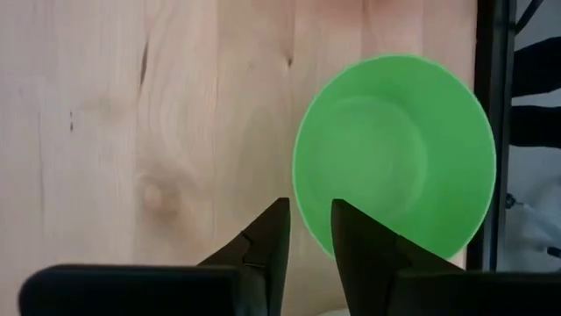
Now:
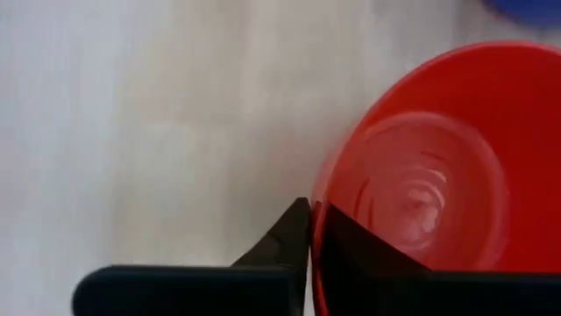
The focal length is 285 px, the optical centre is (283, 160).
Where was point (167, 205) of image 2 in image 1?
out of view
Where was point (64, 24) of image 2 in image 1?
out of view
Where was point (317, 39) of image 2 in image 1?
out of view
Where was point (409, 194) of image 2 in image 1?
out of view
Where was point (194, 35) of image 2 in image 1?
out of view
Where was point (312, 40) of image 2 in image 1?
out of view
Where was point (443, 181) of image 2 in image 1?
out of view
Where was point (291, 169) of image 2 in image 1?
out of view
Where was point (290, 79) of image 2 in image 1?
out of view
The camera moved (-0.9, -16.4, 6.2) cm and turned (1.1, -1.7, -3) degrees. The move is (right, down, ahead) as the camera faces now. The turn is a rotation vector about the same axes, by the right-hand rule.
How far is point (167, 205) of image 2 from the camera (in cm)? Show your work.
Same point in image 1: out of view, so can't triangulate
Depth by eye ≈ 11.1 cm
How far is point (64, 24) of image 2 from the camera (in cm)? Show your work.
Same point in image 1: out of view, so can't triangulate
Depth by eye ≈ 10.5 cm
